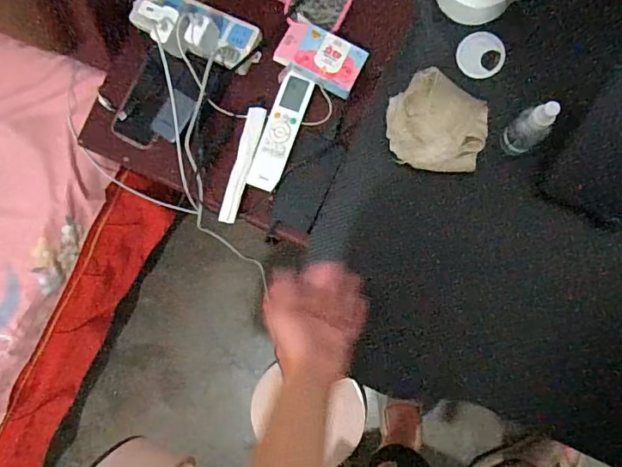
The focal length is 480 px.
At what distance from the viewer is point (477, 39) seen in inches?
23.11

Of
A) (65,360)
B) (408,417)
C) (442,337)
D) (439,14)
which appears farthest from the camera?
(408,417)

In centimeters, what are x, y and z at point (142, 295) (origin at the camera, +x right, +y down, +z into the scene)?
(-47.0, 17.3, 133.9)

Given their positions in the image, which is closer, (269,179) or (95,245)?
(269,179)

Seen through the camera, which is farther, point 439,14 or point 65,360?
point 65,360

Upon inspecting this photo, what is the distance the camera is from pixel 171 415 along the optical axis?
130.2cm

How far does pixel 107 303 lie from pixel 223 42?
70.0 centimetres

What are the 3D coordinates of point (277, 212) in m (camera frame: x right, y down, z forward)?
(-0.051, -0.032, 0.738)

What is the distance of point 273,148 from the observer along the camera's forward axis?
723 millimetres

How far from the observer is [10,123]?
87.6 centimetres

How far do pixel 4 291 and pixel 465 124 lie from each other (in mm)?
841

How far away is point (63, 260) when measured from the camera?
92.0 cm

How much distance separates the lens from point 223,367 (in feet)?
4.30

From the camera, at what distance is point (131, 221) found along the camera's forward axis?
1058 mm

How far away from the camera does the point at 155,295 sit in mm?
1350

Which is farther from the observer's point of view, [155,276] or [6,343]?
[155,276]

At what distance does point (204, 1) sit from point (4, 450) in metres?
0.99

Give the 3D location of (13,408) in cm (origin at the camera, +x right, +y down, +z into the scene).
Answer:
(-60.1, 35.3, 97.2)

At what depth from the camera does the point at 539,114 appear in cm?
47.6

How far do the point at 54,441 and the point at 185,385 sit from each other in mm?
344

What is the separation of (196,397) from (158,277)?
0.34 metres

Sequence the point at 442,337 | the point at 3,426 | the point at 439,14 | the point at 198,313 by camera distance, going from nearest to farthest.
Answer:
the point at 439,14
the point at 442,337
the point at 3,426
the point at 198,313

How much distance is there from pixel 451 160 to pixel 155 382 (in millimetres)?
1121
